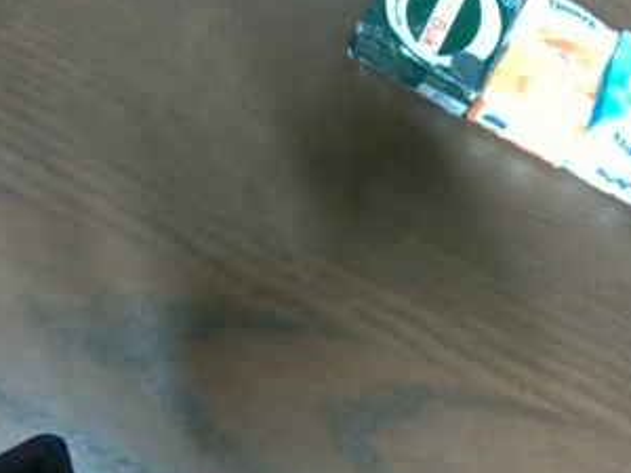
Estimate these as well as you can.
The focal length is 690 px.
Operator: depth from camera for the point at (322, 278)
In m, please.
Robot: Roughly 0.289 m
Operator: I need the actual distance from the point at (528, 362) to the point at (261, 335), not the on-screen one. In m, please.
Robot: Roughly 0.118 m
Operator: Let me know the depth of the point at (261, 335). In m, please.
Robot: Roughly 0.279 m
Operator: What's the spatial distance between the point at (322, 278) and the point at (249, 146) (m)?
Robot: Roughly 0.065 m
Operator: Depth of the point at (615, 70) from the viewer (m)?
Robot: Roughly 0.302 m
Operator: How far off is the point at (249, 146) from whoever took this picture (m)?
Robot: Roughly 0.298 m
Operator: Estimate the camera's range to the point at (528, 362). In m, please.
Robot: Roughly 0.294 m
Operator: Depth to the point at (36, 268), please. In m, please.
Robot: Roughly 0.272 m
